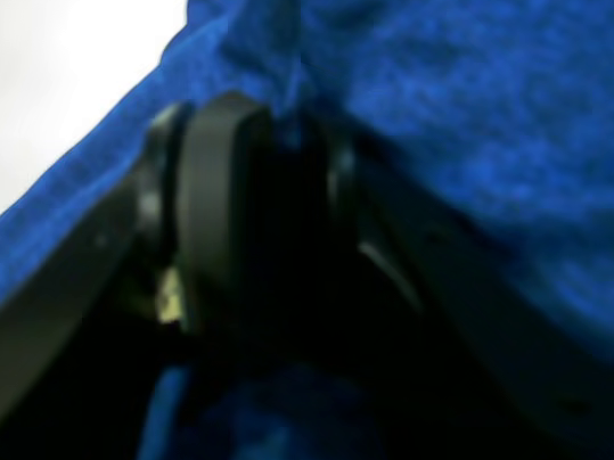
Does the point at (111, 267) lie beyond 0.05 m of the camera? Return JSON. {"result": true}
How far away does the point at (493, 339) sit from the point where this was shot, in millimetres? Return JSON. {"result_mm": 65}
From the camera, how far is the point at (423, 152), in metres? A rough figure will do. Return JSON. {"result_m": 0.11}
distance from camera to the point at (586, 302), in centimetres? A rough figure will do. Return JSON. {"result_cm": 10}
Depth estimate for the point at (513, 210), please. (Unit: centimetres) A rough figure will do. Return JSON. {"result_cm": 10}
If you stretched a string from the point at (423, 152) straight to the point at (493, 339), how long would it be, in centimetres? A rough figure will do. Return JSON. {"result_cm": 5}
